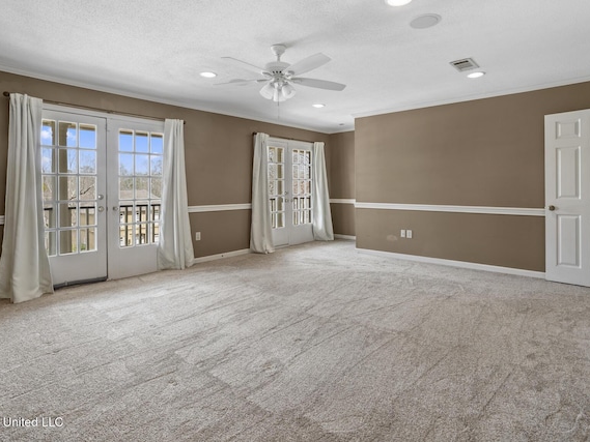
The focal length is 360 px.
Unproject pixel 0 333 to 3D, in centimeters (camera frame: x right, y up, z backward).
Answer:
(-237, -91, -293)

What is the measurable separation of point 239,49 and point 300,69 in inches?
25.9

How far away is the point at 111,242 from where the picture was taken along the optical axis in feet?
15.5

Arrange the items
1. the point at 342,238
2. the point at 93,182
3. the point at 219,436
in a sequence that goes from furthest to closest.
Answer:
1. the point at 342,238
2. the point at 93,182
3. the point at 219,436

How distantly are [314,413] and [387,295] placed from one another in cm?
220

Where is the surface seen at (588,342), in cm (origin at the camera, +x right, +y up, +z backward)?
(220, -91, -261)

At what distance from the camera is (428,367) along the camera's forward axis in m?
2.27

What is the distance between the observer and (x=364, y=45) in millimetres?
3229

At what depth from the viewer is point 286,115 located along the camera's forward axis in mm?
6428

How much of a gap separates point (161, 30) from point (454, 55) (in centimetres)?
275

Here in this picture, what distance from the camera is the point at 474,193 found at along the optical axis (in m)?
5.03

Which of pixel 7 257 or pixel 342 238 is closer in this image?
pixel 7 257

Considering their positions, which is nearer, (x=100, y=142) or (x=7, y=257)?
(x=7, y=257)

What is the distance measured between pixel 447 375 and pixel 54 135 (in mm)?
4671

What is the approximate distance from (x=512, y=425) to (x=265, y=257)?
4658 millimetres

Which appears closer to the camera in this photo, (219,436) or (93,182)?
(219,436)

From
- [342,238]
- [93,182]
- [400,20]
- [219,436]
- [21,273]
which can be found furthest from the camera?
[342,238]

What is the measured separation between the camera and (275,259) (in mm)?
5893

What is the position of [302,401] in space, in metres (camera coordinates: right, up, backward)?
(0.04, -0.99, -1.94)

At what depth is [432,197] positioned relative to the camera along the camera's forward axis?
5.47 meters

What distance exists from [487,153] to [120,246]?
5.16m

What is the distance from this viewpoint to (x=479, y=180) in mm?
4970

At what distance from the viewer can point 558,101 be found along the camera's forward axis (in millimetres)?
4278
